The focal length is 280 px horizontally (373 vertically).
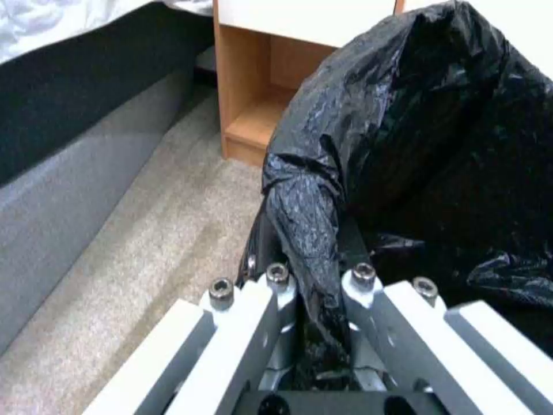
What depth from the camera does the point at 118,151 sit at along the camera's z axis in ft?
2.066

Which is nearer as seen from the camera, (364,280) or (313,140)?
(364,280)

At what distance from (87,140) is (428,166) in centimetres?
57.9

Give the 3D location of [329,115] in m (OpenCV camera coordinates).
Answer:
(0.023, -0.030, 0.126)

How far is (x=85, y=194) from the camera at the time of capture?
0.550m

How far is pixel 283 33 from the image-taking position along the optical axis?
0.577 m

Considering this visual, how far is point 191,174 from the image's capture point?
0.744 meters

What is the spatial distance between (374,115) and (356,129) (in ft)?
0.040

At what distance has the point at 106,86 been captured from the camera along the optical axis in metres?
0.521

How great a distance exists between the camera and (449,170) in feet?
0.627

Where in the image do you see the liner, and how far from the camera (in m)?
(311,231), 0.104 m

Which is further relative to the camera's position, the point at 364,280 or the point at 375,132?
the point at 375,132

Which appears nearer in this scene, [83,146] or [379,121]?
[379,121]

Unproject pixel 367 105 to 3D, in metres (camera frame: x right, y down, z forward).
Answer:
(0.043, -0.036, 0.133)

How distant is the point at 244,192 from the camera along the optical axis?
0.711 meters

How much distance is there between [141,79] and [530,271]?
26.11 inches

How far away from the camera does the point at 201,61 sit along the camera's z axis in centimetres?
107.2

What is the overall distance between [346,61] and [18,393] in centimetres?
55.3
